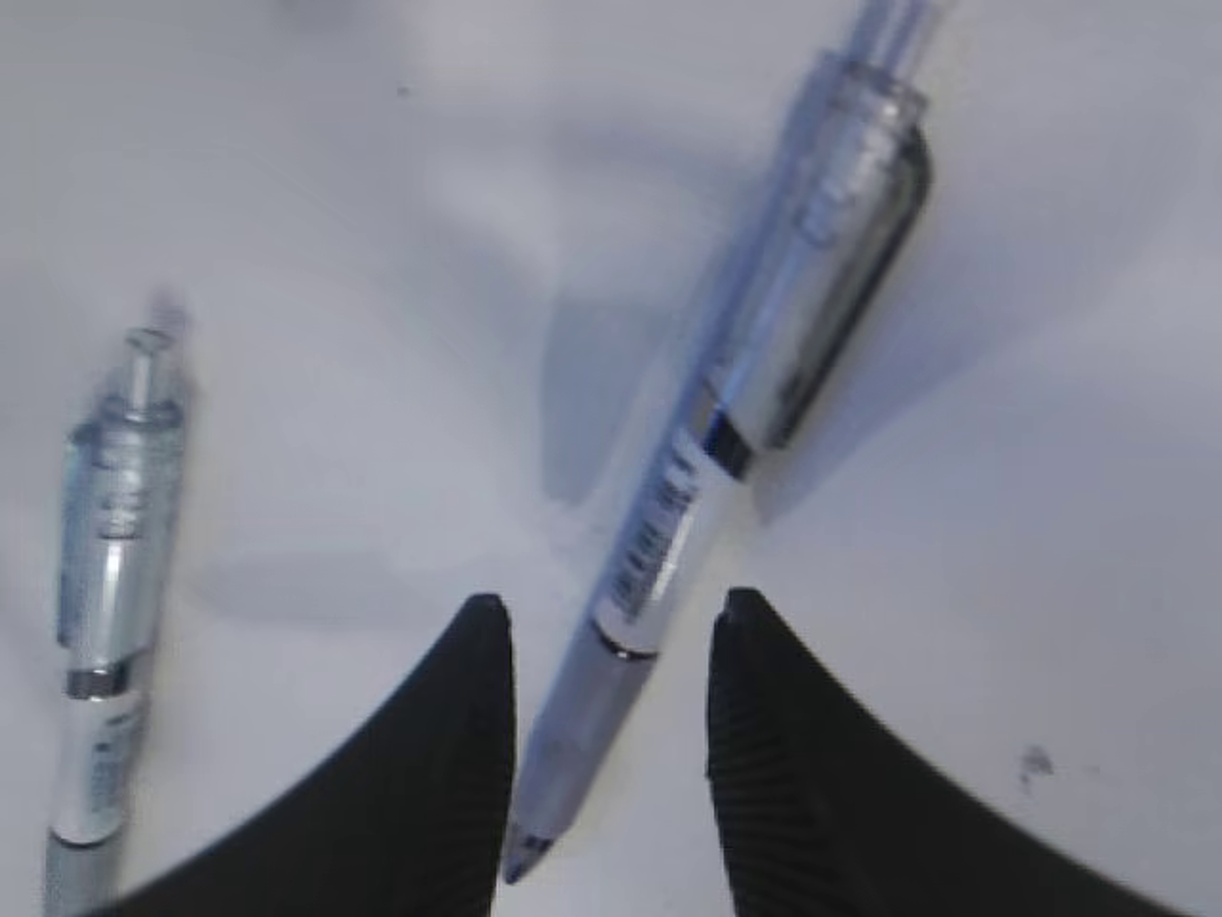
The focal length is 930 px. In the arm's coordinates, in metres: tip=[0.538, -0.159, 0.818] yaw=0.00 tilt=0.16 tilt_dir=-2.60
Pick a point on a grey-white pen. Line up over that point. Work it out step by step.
Grey-white pen: at (659, 554)
Spot straight below the gripper: (616, 556)
Offset right in the image ≈ 0.006 m
Offset up in the image ≈ 0.002 m
Image right, in the arm's axes = (cos(yaw), sin(yaw)) = (cos(0.00), sin(0.00)) = (1.000, 0.000)
Image up, in the arm's axes = (-sin(yaw), cos(yaw)) = (0.000, 1.000)
Move = offset right × image right + offset up × image up = 0.006 × (1.000, 0.000) + 0.002 × (0.000, 1.000) = (0.006, 0.002) m
Goal = tip + move = (0.538, -0.159) + (0.006, 0.002) = (0.544, -0.157) m
Length of the move = √(0.006² + 0.002²) = 0.006 m
Lined up to begin with (within 0.02 m)? 0.006 < 0.02, so yes
